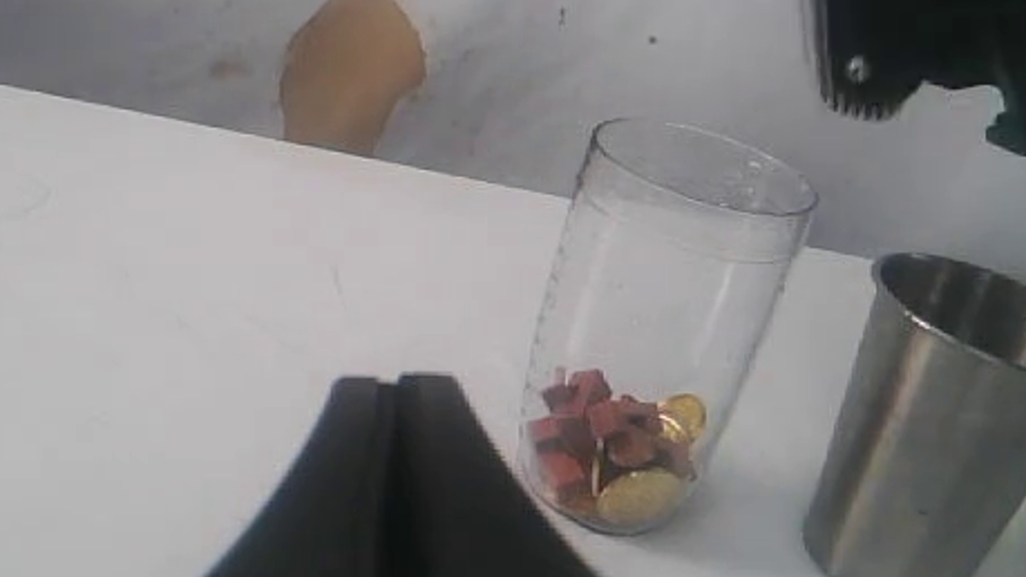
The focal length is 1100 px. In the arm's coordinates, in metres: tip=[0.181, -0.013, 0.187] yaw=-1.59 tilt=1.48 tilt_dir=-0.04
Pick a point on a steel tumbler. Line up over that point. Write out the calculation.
Steel tumbler: pixel (942, 428)
Where the gripper would land: below the image
Error right in the image ≈ 0.237 m
Error up in the image ≈ 0.220 m
Image right, in the arm's axes = (cos(yaw), sin(yaw)) = (cos(-1.59), sin(-1.59)) = (-0.019, -1.000)
Image up, in the arm's axes = (-sin(yaw), cos(yaw)) = (1.000, -0.019)
Move = error right × image right + error up × image up = 0.237 × (-0.019, -1.000) + 0.220 × (1.000, -0.019) = (0.215, -0.241) m
Goal = tip + move = (0.181, -0.013) + (0.215, -0.241) = (0.396, -0.254) m
Length of the move = √(0.215² + (-0.241)²) = 0.323 m
Lined up to begin with (within 0.02 m)? 0.323 ≥ 0.02, so no
